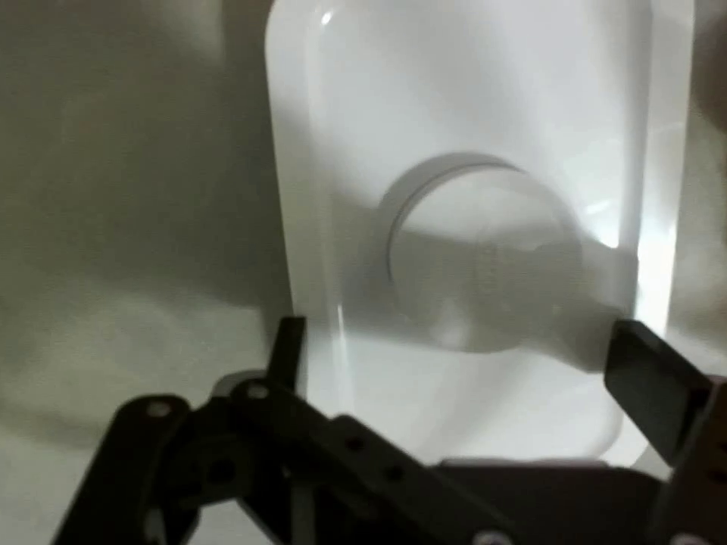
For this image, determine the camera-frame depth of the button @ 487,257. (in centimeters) Approximately 14.7 cm.
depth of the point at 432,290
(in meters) Roughly 0.150 m from the viewpoint.
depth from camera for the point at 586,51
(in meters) It's about 0.138 m away.
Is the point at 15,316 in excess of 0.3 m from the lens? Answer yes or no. No
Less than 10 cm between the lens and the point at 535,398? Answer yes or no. No
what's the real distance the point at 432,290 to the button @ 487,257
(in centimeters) Estimated: 1.7 cm.
